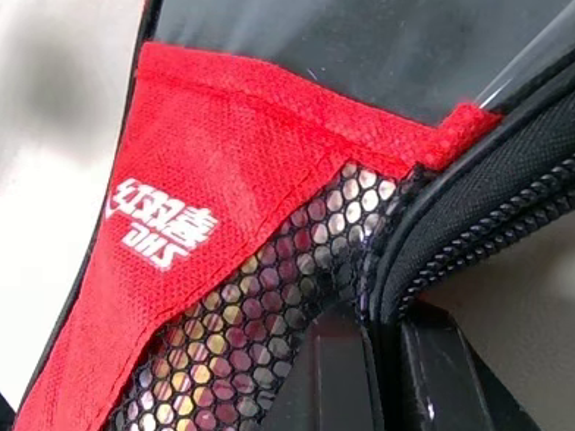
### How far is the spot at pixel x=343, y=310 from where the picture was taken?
Approx. 89 mm.

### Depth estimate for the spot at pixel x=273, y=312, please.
Approx. 96 mm.

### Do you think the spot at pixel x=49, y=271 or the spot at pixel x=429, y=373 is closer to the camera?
The spot at pixel x=429, y=373.

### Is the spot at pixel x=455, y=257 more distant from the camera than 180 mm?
No.

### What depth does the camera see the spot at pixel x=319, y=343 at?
Approx. 79 mm.

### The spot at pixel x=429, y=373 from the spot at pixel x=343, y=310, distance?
Approx. 21 mm.

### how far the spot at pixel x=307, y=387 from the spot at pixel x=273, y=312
Approx. 28 mm.

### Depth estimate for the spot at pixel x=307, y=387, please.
Approx. 69 mm.

